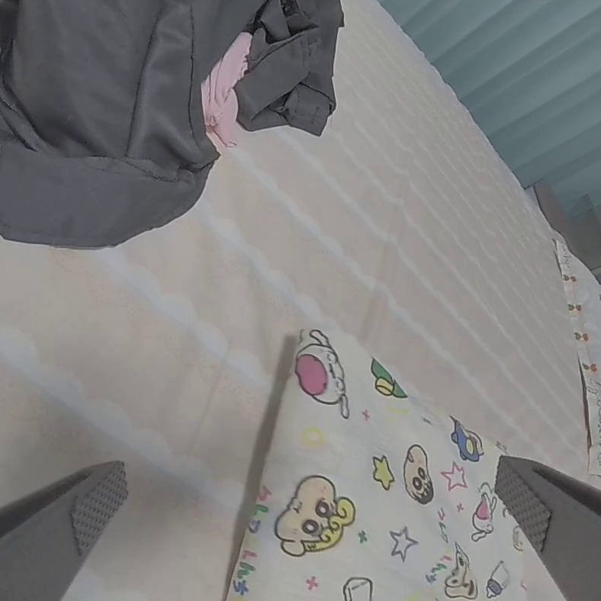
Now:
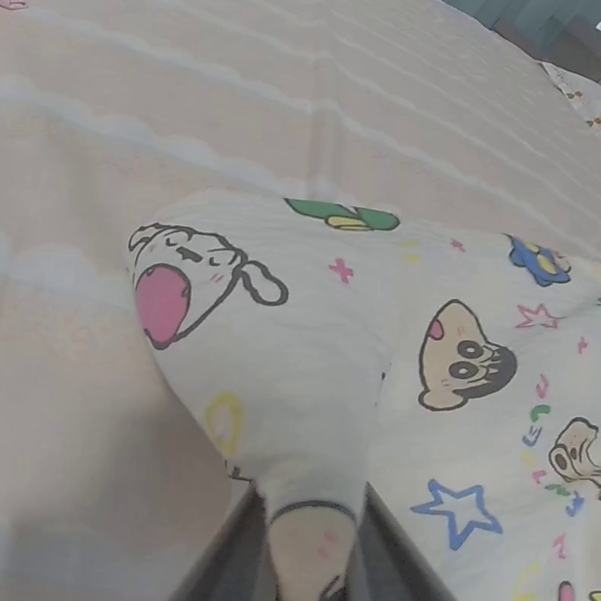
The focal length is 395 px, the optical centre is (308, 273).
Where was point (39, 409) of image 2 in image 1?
[231, 430]
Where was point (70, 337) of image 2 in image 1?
[248, 400]
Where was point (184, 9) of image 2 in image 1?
[322, 174]
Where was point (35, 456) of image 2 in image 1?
[226, 449]
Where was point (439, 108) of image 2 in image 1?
[449, 290]
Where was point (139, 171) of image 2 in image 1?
[286, 317]
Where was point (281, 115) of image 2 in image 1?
[356, 289]
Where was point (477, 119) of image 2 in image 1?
[472, 301]
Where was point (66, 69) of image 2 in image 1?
[257, 223]
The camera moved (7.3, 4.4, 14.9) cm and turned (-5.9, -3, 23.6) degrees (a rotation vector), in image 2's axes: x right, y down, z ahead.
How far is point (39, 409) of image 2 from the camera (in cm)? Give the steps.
Match in image 1: (231, 430)
Lens distortion: too large to triangulate
Depth by eye ≈ 8.8 cm
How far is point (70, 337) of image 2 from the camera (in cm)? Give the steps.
Match in image 1: (248, 400)
Lens distortion: too large to triangulate
Depth by eye ≈ 10.2 cm
